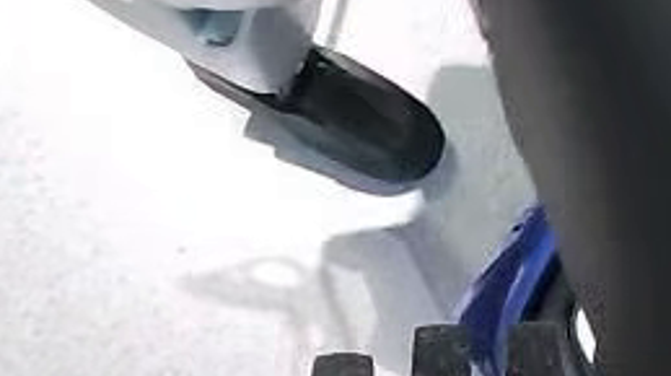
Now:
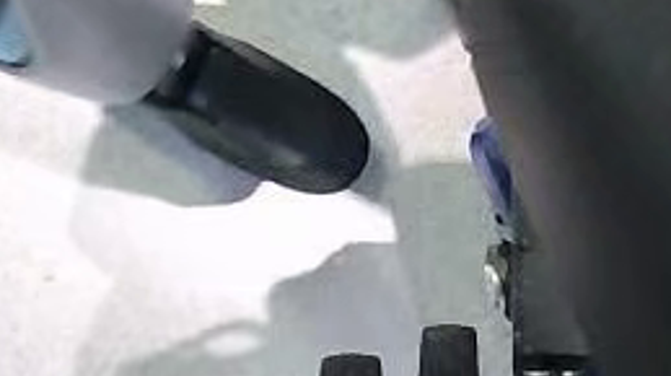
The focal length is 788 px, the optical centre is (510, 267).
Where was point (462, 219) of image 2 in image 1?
[512, 211]
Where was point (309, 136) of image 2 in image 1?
[392, 134]
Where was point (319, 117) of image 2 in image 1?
[401, 117]
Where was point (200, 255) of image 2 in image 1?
[300, 233]
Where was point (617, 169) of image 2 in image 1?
on the gripper
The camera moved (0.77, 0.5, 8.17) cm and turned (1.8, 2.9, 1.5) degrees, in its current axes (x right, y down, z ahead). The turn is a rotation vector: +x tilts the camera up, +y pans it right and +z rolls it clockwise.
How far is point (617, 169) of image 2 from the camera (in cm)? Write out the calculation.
Match in image 1: it moves with the camera, so can't triangulate
Depth by eye ≈ 6.3 cm
